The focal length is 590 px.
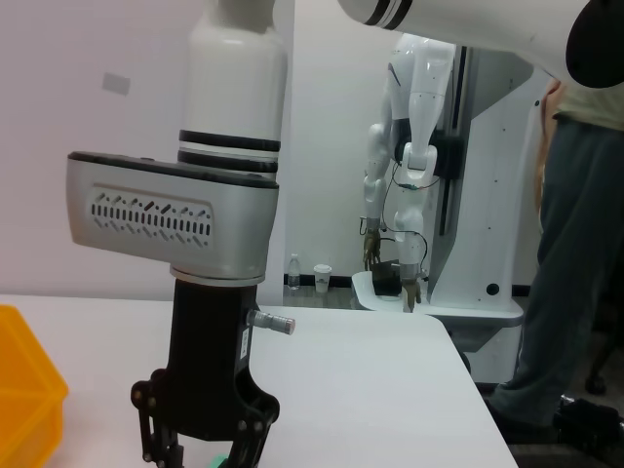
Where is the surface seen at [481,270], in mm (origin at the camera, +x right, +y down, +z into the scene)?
(598, 116, 2020)

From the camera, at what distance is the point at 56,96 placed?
0.683m

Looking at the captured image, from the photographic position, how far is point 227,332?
30.3 centimetres

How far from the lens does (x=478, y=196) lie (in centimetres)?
195.7

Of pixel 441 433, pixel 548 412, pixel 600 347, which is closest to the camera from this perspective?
pixel 441 433

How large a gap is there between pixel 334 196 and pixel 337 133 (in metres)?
0.286

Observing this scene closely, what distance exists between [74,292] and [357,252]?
2.114 metres

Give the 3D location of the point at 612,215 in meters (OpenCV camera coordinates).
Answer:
(0.736, -0.049, 1.433)

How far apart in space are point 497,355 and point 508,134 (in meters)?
0.743

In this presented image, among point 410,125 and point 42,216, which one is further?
point 410,125

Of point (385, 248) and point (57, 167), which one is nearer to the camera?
point (57, 167)

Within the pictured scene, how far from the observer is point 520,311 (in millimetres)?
2057

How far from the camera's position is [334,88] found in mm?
2554

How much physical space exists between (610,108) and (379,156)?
36.92 inches

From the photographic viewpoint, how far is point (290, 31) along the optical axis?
677 millimetres

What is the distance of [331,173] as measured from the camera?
2652mm

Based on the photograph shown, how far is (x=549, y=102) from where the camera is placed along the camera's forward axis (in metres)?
2.156

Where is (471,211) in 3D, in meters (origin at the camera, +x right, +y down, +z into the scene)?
(0.551, -0.084, 1.968)

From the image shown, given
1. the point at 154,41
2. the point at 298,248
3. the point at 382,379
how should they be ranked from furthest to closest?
the point at 298,248 > the point at 154,41 > the point at 382,379

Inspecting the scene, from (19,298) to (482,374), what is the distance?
168.0cm

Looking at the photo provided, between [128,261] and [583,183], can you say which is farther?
[583,183]

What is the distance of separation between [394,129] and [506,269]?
610 millimetres

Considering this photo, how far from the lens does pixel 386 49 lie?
2.519 meters
